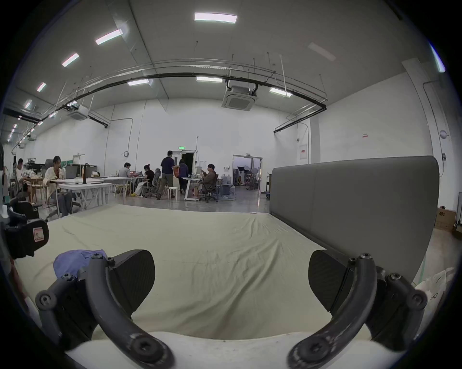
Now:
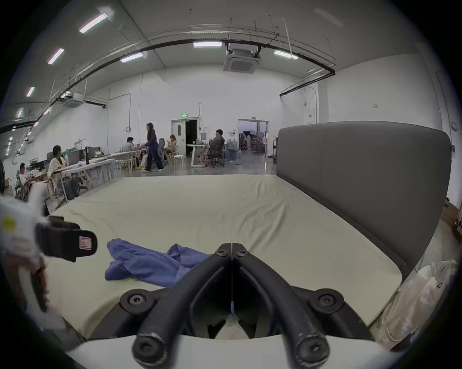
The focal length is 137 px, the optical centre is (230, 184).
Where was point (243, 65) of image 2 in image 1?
[241, 103]
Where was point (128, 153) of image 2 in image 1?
[124, 179]
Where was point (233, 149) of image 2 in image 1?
[227, 185]
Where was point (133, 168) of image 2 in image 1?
[127, 194]
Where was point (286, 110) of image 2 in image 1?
[279, 146]
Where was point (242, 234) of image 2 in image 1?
[236, 273]
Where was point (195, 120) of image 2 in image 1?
[191, 154]
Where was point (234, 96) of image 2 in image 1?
[231, 132]
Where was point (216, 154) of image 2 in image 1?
[210, 189]
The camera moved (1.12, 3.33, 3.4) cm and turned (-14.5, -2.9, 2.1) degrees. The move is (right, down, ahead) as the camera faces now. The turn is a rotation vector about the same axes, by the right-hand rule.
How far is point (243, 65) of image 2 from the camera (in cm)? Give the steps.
Same point in image 1: (241, 103)
Lens distortion: too large to triangulate
Estimated depth ≈ 307.9 cm
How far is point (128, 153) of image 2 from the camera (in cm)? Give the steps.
Same point in image 1: (124, 179)
Lens distortion: too large to triangulate
Estimated depth ≈ 230.2 cm
